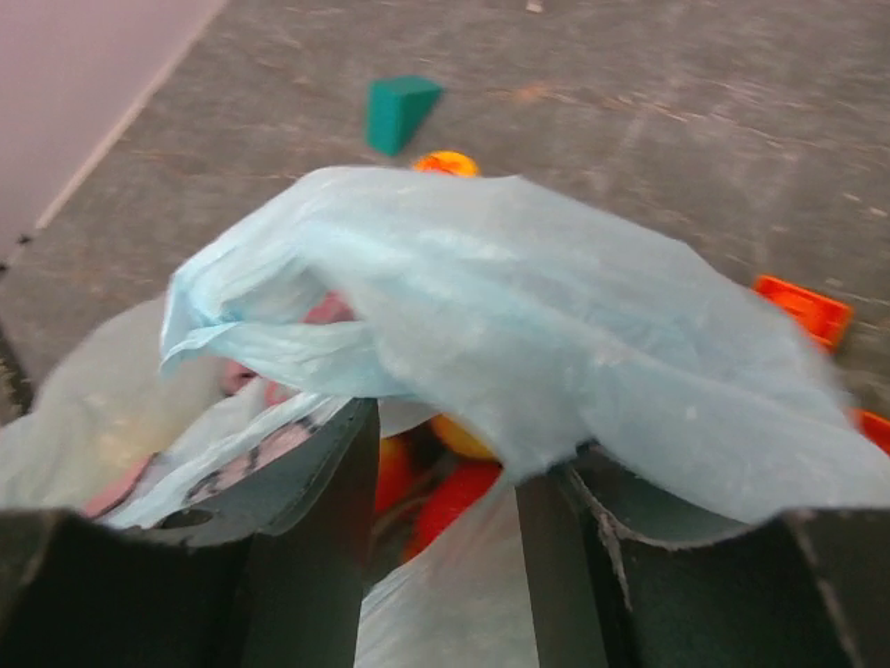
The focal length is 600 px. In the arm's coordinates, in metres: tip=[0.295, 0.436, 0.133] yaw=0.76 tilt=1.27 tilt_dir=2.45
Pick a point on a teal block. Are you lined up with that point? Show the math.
Teal block: at (402, 98)
Where the gripper would land if it went straight down: (445, 405)
Offset right in the picture ≈ -0.061 m
Offset up in the picture ≈ 0.193 m
Picture right, in the arm's axes = (cos(yaw), sin(yaw)) = (cos(0.76), sin(0.76)) = (0.725, 0.689)
Picture up, in the arm's axes = (-sin(yaw), cos(yaw)) = (-0.689, 0.725)
Move = offset right × picture right + offset up × picture up = -0.061 × (0.725, 0.689) + 0.193 × (-0.689, 0.725) = (-0.177, 0.098) m
Target = tip + move = (0.295, 0.436) + (-0.177, 0.098) = (0.118, 0.534) m
Length of the move = √((-0.177)² + 0.098²) = 0.202 m
Lined up (within 0.02 m)? 0.202 ≥ 0.02, so no
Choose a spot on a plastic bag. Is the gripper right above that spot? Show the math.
Plastic bag: at (554, 323)
Where the gripper would land if it went straight down: (445, 405)
Offset right in the picture ≈ 0.036 m
Offset up in the picture ≈ 0.003 m
Picture right, in the arm's axes = (cos(yaw), sin(yaw)) = (cos(0.76), sin(0.76)) = (0.725, 0.689)
Picture up, in the arm's axes = (-sin(yaw), cos(yaw)) = (-0.689, 0.725)
Move = offset right × picture right + offset up × picture up = 0.036 × (0.725, 0.689) + 0.003 × (-0.689, 0.725) = (0.024, 0.027) m
Target = tip + move = (0.295, 0.436) + (0.024, 0.027) = (0.319, 0.463) m
Length of the move = √(0.024² + 0.027²) = 0.036 m
Lined up (within 0.02 m)? 0.036 ≥ 0.02, so no
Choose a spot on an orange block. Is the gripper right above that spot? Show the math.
Orange block: at (823, 313)
Where the gripper would land if it went straight down: (445, 405)
Offset right in the picture ≈ 0.108 m
Offset up in the picture ≈ 0.048 m
Picture right, in the arm's axes = (cos(yaw), sin(yaw)) = (cos(0.76), sin(0.76)) = (0.725, 0.689)
Picture up, in the arm's axes = (-sin(yaw), cos(yaw)) = (-0.689, 0.725)
Move = offset right × picture right + offset up × picture up = 0.108 × (0.725, 0.689) + 0.048 × (-0.689, 0.725) = (0.045, 0.109) m
Target = tip + move = (0.295, 0.436) + (0.045, 0.109) = (0.340, 0.545) m
Length of the move = √(0.045² + 0.109²) = 0.118 m
Lined up (within 0.02 m)? 0.118 ≥ 0.02, so no
